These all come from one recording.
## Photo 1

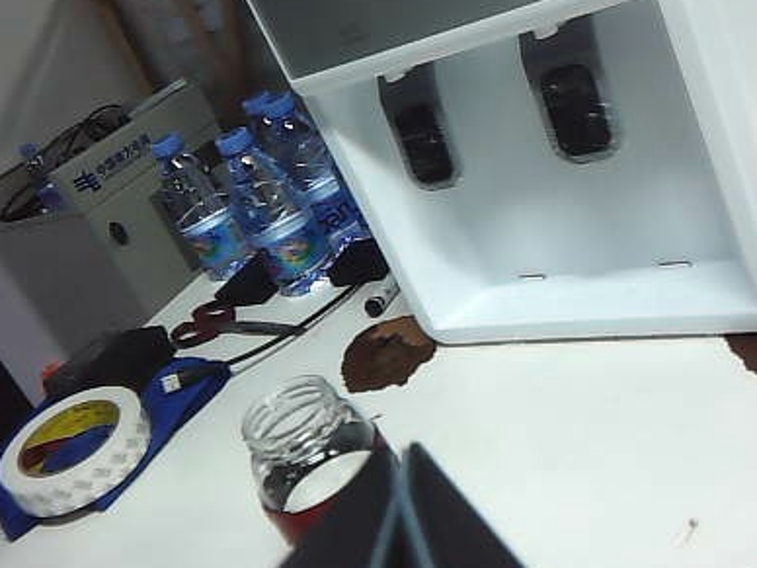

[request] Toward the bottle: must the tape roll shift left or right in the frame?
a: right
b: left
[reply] a: right
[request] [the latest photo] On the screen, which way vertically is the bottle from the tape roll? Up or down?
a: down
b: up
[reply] b: up
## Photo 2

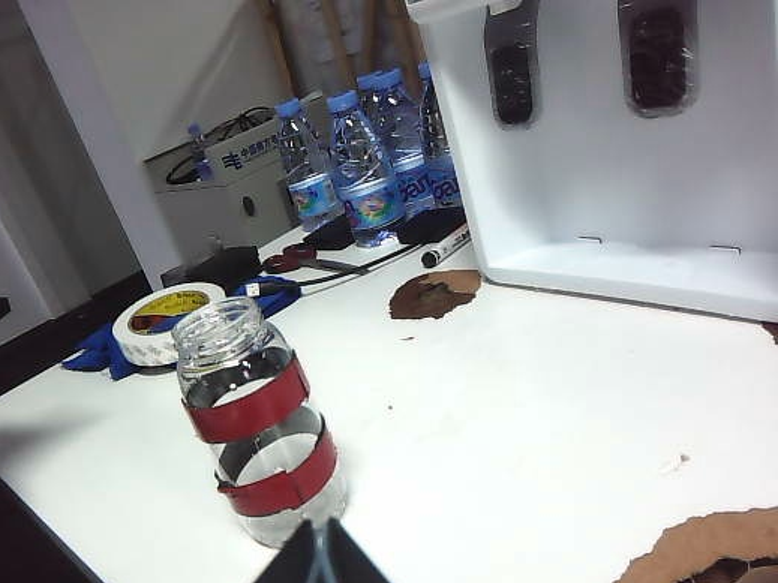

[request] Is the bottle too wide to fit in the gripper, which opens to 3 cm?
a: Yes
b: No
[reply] a: Yes
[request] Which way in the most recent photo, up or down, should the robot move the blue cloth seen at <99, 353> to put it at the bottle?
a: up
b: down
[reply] a: up
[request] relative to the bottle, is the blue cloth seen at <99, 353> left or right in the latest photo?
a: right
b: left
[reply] b: left
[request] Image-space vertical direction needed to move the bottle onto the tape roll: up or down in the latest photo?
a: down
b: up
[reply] a: down
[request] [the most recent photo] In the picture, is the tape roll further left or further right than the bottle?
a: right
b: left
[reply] b: left
